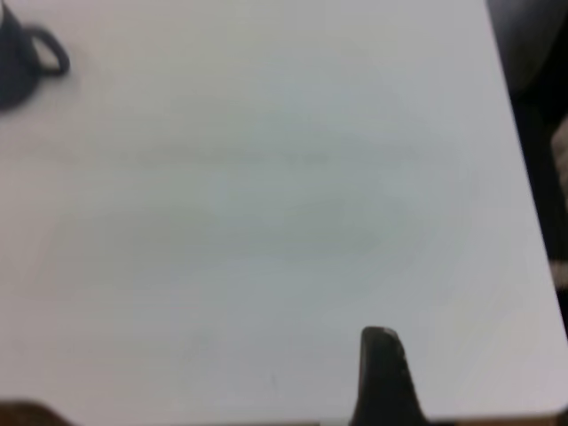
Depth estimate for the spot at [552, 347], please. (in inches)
18.3

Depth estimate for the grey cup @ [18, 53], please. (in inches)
19.6

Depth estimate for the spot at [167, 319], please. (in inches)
18.4

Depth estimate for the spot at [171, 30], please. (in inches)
23.7

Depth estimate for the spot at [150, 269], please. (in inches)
19.2

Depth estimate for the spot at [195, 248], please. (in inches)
19.5

